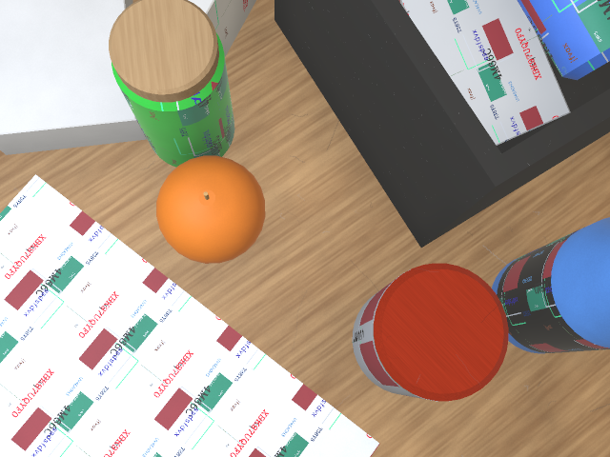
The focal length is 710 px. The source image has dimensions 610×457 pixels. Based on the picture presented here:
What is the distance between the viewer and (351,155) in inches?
20.05

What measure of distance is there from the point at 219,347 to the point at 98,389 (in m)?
0.08

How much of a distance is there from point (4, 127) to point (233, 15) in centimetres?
16.7

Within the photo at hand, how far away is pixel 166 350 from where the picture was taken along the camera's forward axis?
0.48 metres

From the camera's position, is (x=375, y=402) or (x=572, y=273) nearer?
(x=572, y=273)

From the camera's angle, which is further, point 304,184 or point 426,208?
point 304,184

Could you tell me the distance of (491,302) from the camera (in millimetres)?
381

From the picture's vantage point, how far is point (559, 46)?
0.39 m

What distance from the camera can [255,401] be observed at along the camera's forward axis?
0.47 metres

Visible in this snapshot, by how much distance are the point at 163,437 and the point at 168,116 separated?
0.691 feet

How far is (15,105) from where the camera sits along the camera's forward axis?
1.517 ft

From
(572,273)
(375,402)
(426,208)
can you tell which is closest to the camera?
(572,273)

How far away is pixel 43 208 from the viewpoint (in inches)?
19.34

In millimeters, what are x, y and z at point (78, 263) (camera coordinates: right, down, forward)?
(-152, 23, 485)

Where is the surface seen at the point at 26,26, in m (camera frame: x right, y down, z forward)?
(-0.183, -0.133, 0.473)

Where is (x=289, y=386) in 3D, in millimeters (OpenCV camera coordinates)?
(-10, 105, 475)

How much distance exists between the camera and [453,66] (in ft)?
1.43

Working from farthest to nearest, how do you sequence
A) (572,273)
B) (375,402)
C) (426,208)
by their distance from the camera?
1. (375,402)
2. (426,208)
3. (572,273)

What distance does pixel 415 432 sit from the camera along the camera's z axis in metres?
0.47

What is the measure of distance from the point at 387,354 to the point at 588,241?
0.12m

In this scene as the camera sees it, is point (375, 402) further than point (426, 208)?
Yes

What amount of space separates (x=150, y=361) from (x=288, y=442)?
106 millimetres

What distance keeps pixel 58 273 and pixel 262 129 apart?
17.1 centimetres
